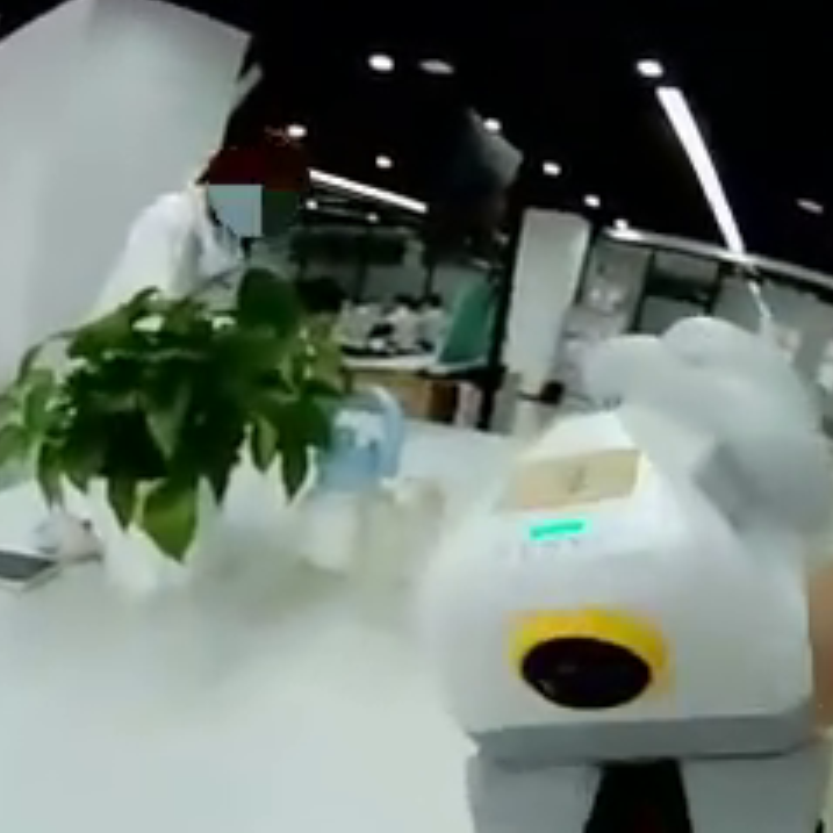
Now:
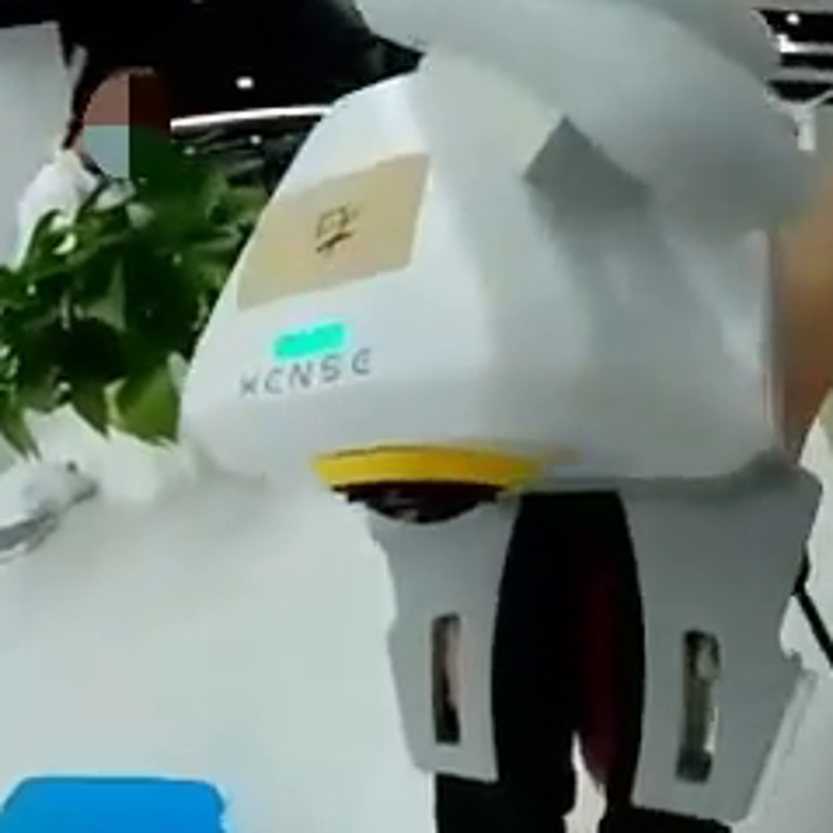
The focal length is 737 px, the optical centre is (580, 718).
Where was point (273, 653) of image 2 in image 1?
[205, 817]
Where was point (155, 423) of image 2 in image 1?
[171, 538]
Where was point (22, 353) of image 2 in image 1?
[80, 414]
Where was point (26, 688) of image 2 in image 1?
out of view
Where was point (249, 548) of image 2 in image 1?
[212, 697]
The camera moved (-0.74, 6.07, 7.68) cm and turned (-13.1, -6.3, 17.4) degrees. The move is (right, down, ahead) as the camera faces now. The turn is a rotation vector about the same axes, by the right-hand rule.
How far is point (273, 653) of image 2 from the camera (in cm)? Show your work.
Same point in image 1: (205, 817)
Lens distortion: too large to triangulate
Estimated depth ≈ 38.2 cm
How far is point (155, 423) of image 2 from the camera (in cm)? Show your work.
Same point in image 1: (171, 538)
Lens distortion: too large to triangulate
Estimated depth ≈ 51.2 cm
